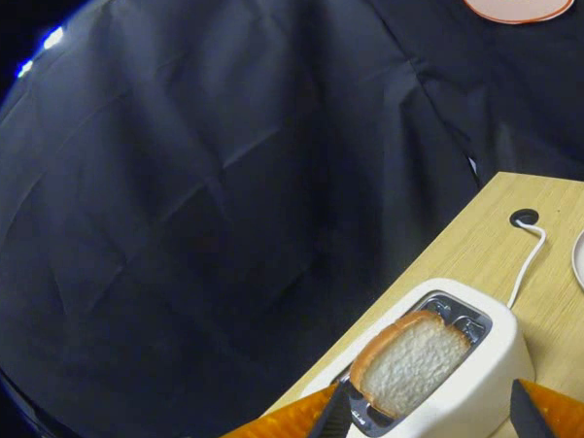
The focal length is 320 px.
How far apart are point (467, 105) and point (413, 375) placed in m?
0.99

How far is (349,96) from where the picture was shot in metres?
0.95

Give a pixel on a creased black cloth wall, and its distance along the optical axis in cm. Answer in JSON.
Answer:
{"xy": [207, 186], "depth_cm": 85.0}

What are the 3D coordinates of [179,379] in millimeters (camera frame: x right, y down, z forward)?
(-403, 508, 829)

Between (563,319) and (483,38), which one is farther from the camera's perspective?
(483,38)

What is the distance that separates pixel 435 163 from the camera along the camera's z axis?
0.99 meters

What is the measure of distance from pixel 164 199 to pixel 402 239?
788mm

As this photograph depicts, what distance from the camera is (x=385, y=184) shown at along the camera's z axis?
1.02m

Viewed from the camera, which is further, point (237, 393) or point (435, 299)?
point (237, 393)

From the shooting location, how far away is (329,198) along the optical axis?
98.1 cm

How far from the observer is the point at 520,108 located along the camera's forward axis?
69.4 centimetres

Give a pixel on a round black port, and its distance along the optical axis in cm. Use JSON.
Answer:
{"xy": [524, 217], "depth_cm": 48.4}

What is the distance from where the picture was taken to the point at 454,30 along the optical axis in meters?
0.71

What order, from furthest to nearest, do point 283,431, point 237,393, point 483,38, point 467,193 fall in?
point 467,193 → point 237,393 → point 483,38 → point 283,431

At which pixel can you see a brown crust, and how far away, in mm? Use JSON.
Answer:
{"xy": [369, 349], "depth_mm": 198}

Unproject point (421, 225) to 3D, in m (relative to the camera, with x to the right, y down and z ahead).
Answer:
(0.444, 0.024, 1.040)

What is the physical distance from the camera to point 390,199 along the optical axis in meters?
1.03

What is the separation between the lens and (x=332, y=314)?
3.254 feet

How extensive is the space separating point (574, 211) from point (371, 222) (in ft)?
2.21

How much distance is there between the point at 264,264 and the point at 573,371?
80.2cm

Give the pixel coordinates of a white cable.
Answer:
[529, 259]
